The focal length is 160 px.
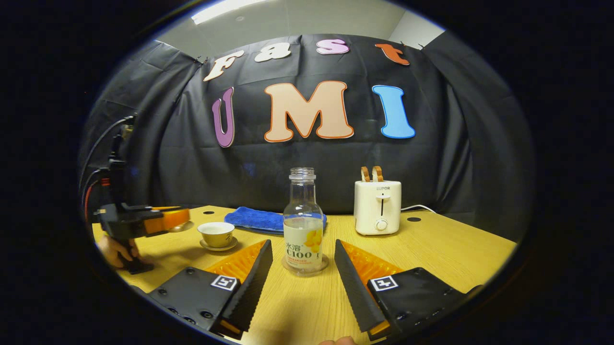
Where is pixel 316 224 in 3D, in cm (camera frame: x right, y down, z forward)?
(1.5, 8.9, 23.5)

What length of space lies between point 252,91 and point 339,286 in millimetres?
960

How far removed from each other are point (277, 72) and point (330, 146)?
592 mm

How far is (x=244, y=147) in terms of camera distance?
68.1cm

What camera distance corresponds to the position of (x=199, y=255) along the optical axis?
0.26 meters

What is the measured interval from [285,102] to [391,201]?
0.66 m

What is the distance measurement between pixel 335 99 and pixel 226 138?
56.5 centimetres

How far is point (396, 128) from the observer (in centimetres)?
58.0

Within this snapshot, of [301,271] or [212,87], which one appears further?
[212,87]

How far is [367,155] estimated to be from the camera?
61.0cm

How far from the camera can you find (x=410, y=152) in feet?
1.88

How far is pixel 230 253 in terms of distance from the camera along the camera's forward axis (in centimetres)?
30.0

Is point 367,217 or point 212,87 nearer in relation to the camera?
point 367,217

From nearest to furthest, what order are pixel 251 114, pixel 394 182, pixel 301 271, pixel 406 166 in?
pixel 301 271 < pixel 394 182 < pixel 406 166 < pixel 251 114

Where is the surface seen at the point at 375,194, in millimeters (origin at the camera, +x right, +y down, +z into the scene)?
(192, 57, 393)

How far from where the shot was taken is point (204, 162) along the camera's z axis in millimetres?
696

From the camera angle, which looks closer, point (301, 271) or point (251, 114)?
point (301, 271)

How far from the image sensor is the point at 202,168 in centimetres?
70.0

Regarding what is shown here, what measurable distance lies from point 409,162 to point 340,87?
1.686 feet

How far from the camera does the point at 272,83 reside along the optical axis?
66.2 cm

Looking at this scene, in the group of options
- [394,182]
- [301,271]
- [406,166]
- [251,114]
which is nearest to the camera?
[301,271]

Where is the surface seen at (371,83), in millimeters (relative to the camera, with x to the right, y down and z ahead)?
(330, -539, 590)

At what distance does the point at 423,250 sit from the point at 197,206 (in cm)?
104.1
